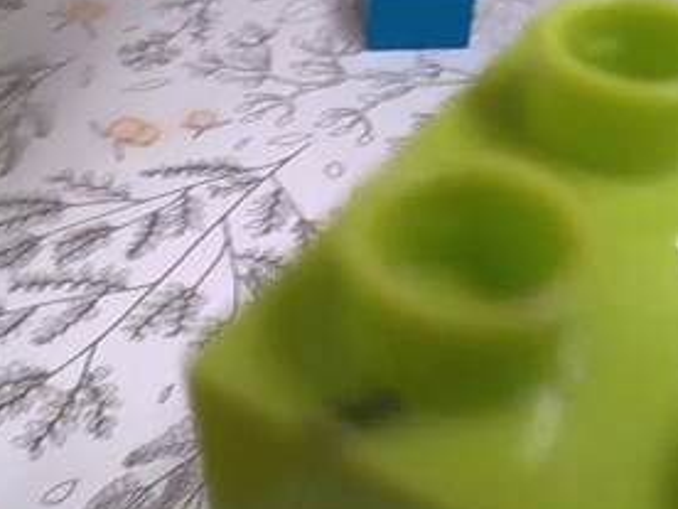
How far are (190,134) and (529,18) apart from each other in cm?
12.1

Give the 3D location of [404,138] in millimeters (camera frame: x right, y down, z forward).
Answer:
(17, -31, 259)

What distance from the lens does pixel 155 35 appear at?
29.4 cm

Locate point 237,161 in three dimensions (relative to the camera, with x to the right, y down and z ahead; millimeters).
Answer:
(-27, -24, 249)

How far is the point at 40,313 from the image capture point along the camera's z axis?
206 millimetres

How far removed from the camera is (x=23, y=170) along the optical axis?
0.795 feet

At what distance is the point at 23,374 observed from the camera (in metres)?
0.19

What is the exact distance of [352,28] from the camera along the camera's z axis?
11.85 inches

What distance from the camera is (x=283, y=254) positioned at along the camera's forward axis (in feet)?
0.73

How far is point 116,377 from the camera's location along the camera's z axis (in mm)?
193

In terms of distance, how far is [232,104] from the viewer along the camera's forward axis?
26.8cm

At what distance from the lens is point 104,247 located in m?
0.22

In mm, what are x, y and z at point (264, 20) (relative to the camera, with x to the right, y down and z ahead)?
(-24, -73, 303)

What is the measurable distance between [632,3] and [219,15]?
0.790ft
